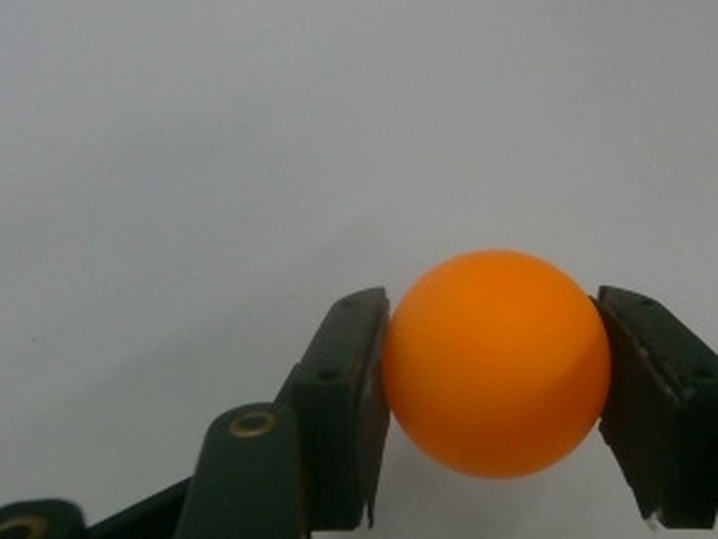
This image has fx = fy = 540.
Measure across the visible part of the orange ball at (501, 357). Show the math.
Actual span ≈ 3.4 cm
Edge pixels: (416, 443), (574, 285)
Span in the image = sqrt((574 - 416)^2 + (443 - 285)^2) = 223 px
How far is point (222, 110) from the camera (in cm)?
17.9
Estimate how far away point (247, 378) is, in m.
0.14
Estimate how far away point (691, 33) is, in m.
0.28
